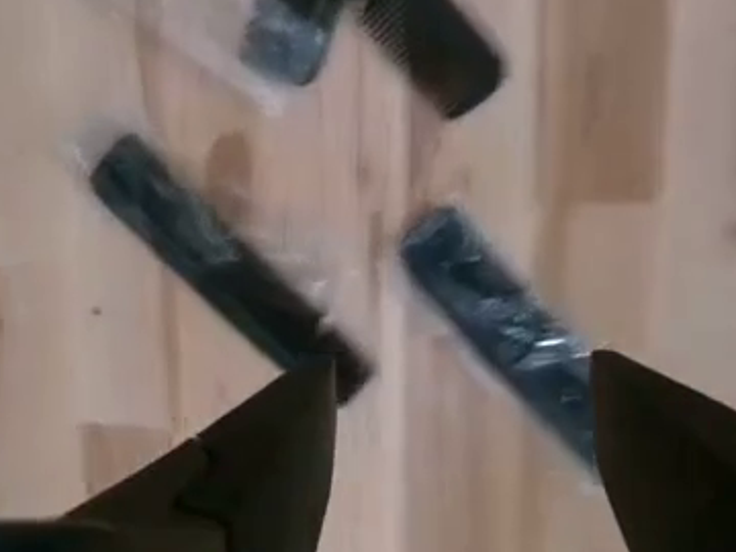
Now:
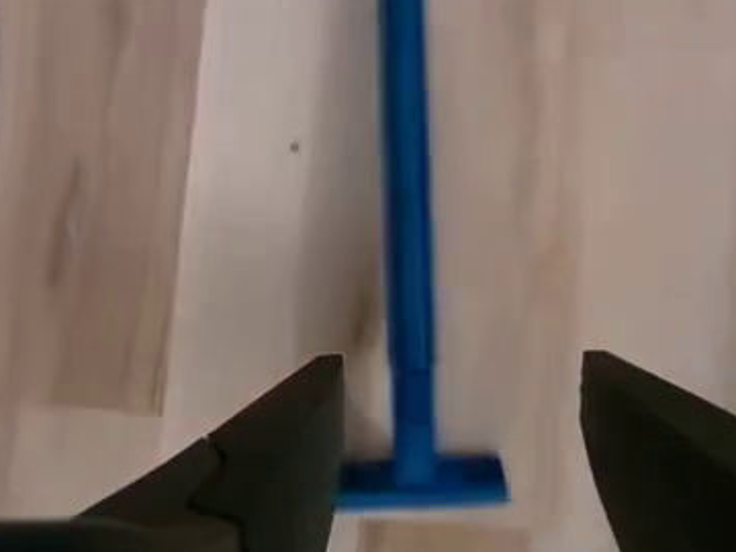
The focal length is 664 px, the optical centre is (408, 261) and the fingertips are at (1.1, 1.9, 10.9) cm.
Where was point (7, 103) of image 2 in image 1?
[551, 18]
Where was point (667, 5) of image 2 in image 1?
out of view
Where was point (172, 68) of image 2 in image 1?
out of view
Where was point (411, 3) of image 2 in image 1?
out of view
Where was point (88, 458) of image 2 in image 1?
[615, 236]
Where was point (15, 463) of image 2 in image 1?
[570, 243]
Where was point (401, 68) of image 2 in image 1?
out of view
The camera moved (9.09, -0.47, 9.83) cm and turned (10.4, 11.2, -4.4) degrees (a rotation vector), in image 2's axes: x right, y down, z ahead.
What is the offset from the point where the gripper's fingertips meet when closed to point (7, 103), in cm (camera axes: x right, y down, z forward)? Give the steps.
In image 1: (551, 18)
Lens distortion: small
Corrected for the turn = (551, 18) rotated by (-10.4, -11.2, 4.4) degrees = (428, 158)
Shift in x = 428 − 7 = 421 px
Pixels from centre = 428 − 408 = 20 px
Depth = (focal length × move right − pixels from centre × move ahead) ÷ shift = (664 × 9.09 − 20 × 9.83) ÷ 421 = (6035.76 − 196.6) ÷ 421 = 5839.16 ÷ 421 = 13.9 cm
Right of the camera = (x − centre x) × depth ÷ focal length = (7 − 408) × 13.9 ÷ 664 = -8.4 cm
Down from the camera = (y − centre y) × depth ÷ focal length = (103 − 261) × 13.9 ÷ 664 = -3.3 cm
Offset = (right, down, depth) − fingertips = (-8.4, -3.3, 13.9) − (1.1, 1.9, 10.9) = (-9.5, -5.2, 3.0) cm
Between the fingers? no
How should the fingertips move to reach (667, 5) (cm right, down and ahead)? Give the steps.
In image 1: out of view, so can't triangulate
Estimated depth ≈ 14.8 cm
Right of the camera = (x − centre x) × depth ÷ focal length = (667 − 408) × 14.8 ÷ 664 = 5.8 cm
Down from the camera = (y − centre y) × depth ÷ focal length = (5 − 261) × 14.8 ÷ 664 = -5.7 cm
Offset = (right, down, depth) − fingertips = (5.8, -5.7, 14.8) − (1.1, 1.9, 10.9) = (4.7, -7.6, 3.9) cm
Between the fingers? no
